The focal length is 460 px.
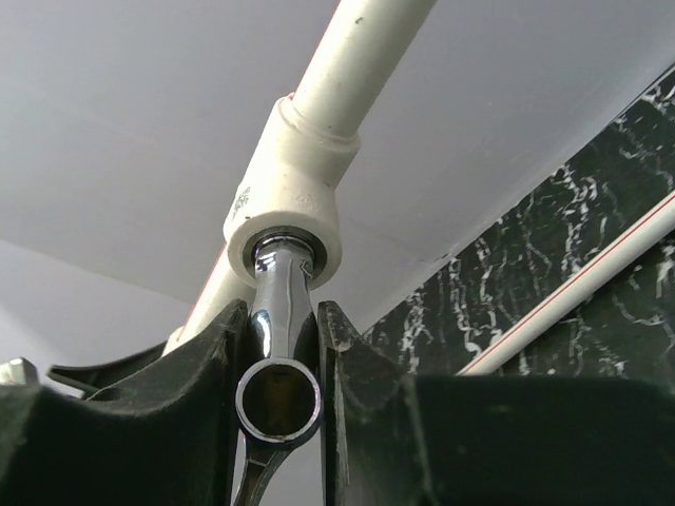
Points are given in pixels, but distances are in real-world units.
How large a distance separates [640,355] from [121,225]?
0.760 meters

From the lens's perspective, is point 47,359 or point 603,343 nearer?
point 603,343

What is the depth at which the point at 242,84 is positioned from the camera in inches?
22.74

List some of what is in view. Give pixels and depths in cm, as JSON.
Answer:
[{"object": "chrome faucet", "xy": [280, 299], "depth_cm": 12.7}]

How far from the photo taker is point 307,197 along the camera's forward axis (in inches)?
5.80

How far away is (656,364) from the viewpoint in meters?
0.411

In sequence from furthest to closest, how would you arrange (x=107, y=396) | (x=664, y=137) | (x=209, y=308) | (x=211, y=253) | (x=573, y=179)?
(x=211, y=253), (x=573, y=179), (x=664, y=137), (x=209, y=308), (x=107, y=396)

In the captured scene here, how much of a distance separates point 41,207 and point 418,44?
67.3 cm

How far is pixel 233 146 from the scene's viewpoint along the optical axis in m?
0.646

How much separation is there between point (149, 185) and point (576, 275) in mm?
605

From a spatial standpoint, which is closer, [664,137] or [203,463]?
[203,463]

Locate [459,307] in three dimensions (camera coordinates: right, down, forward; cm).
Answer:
(18.0, 8.1, 69.4)

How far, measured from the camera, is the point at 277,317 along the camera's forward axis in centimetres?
12.2

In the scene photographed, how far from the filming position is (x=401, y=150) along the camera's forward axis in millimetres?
634

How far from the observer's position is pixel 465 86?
565mm

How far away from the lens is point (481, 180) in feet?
2.169

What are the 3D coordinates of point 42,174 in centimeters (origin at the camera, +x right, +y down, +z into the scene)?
(-48.0, -12.8, 70.8)

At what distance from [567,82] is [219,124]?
438 mm
